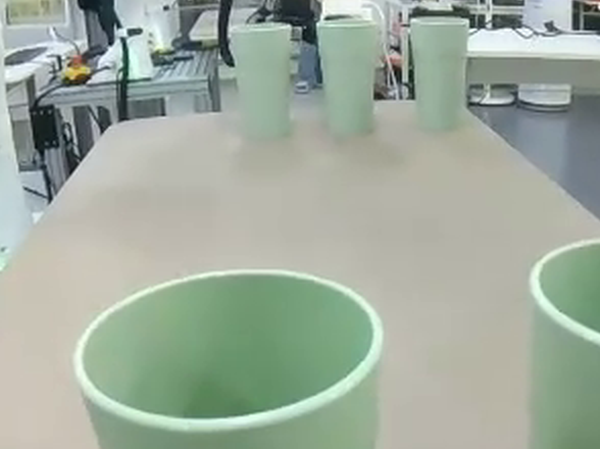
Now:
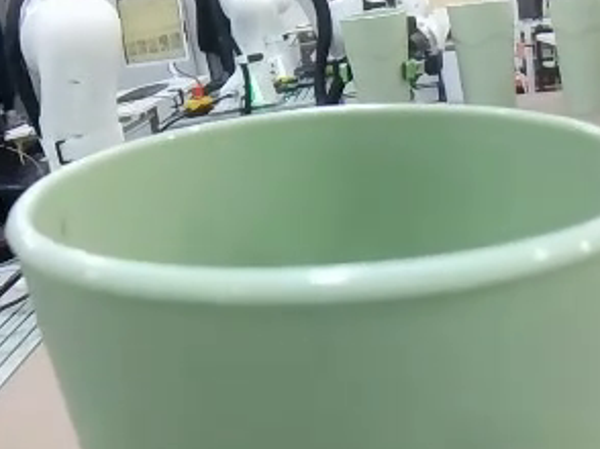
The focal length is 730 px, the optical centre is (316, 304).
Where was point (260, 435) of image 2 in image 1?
out of view
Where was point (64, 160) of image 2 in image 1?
out of view
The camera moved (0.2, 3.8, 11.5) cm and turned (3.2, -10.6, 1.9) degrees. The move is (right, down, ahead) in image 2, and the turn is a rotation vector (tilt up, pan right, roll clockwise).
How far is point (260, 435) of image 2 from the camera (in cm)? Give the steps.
In image 1: out of view, so can't triangulate
Depth by eye ≈ 6.1 cm
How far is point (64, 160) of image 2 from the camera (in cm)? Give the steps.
In image 1: out of view, so can't triangulate
Depth by eye ≈ 95.0 cm
